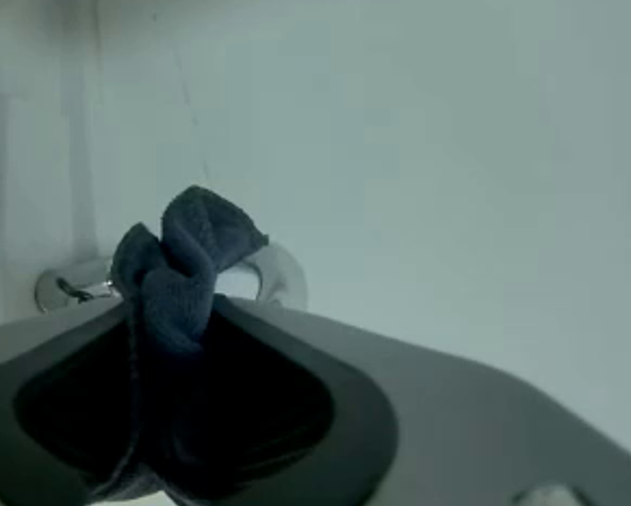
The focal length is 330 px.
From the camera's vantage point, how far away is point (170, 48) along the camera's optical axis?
1.003 ft

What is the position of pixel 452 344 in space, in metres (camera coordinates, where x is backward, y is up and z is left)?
(-0.258, -0.068, -0.099)

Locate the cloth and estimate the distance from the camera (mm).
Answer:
(183,257), 104 mm

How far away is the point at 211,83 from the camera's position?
297 mm

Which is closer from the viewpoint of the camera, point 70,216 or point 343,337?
point 343,337

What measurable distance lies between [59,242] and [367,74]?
35.8 cm

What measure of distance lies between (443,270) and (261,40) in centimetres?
26.7

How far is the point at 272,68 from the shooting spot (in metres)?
0.285

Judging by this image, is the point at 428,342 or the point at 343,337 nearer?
the point at 343,337

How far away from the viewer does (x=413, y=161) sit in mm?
263

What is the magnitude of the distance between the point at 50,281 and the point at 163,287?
0.265 metres

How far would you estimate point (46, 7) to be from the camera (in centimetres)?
28.8

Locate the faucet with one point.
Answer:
(68,289)

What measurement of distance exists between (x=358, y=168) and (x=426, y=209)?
2.39 inches

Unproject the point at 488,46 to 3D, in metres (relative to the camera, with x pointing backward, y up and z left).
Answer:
(-0.246, 0.155, -0.159)

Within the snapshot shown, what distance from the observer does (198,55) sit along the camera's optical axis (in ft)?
0.985

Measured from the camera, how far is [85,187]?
1.028 feet

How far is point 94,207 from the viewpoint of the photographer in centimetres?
31.4

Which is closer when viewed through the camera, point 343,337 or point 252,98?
point 343,337
